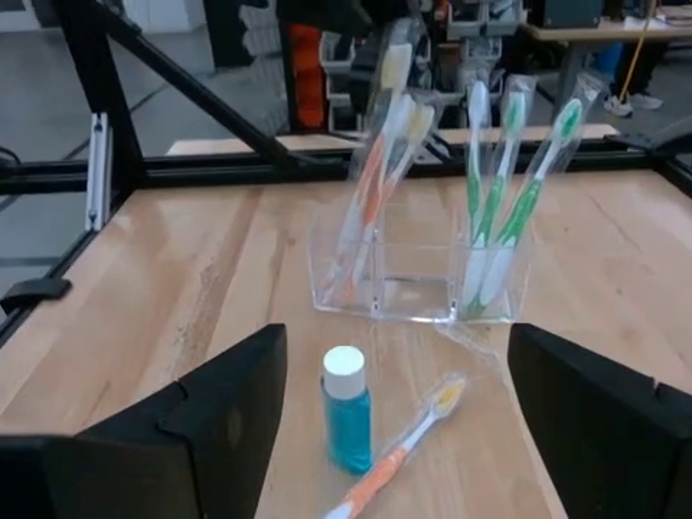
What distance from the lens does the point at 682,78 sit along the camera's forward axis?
348.0cm

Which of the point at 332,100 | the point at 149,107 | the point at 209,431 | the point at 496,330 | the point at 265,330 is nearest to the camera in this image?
the point at 209,431

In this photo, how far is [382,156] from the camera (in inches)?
13.82

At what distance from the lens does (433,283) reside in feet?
1.444

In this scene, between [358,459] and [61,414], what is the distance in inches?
8.66

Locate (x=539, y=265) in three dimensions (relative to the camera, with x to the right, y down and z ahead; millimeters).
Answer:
(190, 6, 456)

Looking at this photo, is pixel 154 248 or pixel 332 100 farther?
pixel 332 100

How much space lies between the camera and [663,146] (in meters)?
0.607

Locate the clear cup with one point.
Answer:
[414,281]

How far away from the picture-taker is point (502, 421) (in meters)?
0.312

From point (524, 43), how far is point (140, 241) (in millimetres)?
1968

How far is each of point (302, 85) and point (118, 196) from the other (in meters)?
1.976

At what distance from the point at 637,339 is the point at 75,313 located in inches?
19.11

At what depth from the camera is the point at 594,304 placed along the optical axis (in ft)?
1.324

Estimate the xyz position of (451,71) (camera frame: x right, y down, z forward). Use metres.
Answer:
(0.478, -0.849, 2.107)

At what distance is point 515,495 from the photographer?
27.0cm

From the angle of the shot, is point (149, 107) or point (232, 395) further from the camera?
point (149, 107)

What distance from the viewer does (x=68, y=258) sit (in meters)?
0.507
